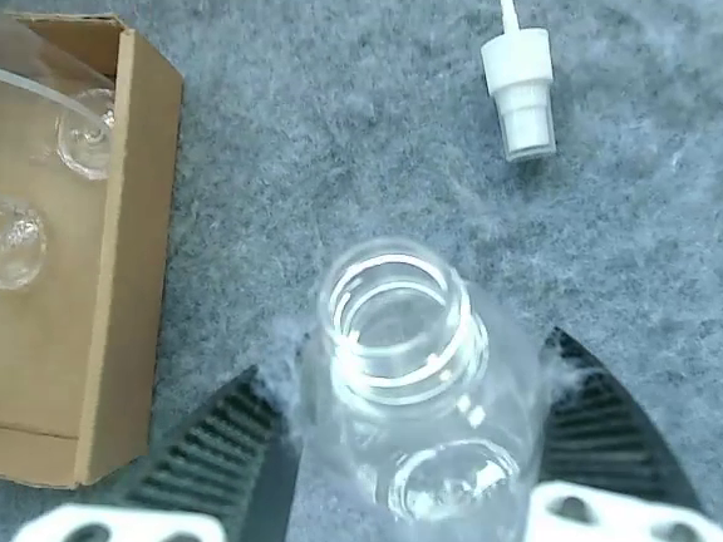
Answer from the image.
Depth of the cardboard box at pixel (x=138, y=252) from the viewer in m?

Approximately 0.200 m

Depth of the carpet at pixel (x=326, y=114) from the viewer in m?

Approximately 0.219 m

Depth of the surface at (x=434, y=226) from the viewer in m?

Approximately 0.211 m

